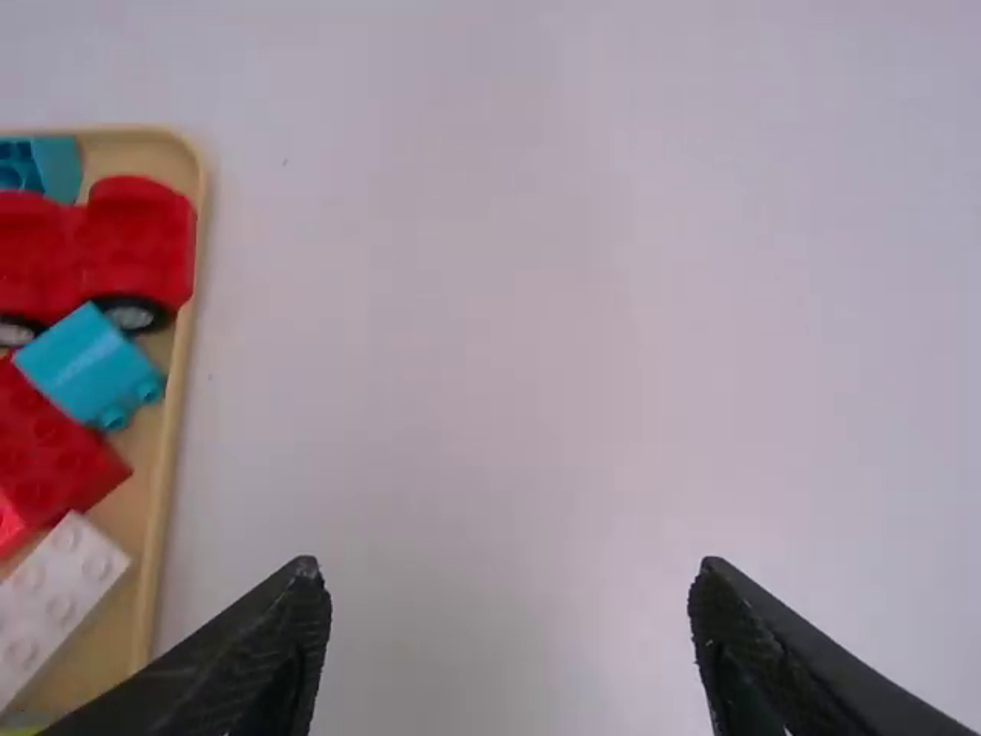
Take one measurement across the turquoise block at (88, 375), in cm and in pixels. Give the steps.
Real span ≈ 3.3 cm
Opposite edges: (58, 405), (127, 337)
Span in pixels = √((127 − 58)² + (405 − 337)²) = 97 px
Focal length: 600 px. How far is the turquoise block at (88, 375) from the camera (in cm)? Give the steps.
Distance from the camera = focal length × real span ÷ span in pixels = 600 × 3.3 ÷ 97 = 20.4 cm
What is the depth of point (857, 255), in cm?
27.2
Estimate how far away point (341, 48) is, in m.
0.312
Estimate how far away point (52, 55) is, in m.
0.307
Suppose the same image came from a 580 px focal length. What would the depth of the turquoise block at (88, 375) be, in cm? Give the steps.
Distance from the camera = focal length × real span ÷ span in pixels = 580 × 3.3 ÷ 97 = 19.7 cm
